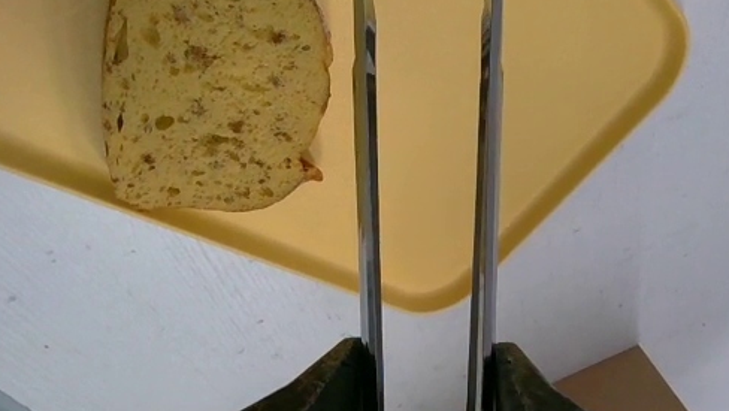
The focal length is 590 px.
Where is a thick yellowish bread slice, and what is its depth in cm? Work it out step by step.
Location: (217, 59)
Edge pixels: (103, 65), (327, 69)
Size in pixels = sqrt((327 - 103)^2 + (69 - 65)^2) = 224 px
Actual size ≈ 7.8 cm
Depth = focal length * actual size / size in pixels = 590 * 7.8 / 224 = 20.5 cm
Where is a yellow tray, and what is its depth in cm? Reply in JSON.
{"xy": [596, 35], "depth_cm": 29.0}
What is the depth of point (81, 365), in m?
0.324
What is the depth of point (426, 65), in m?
0.270
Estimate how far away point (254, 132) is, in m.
0.237
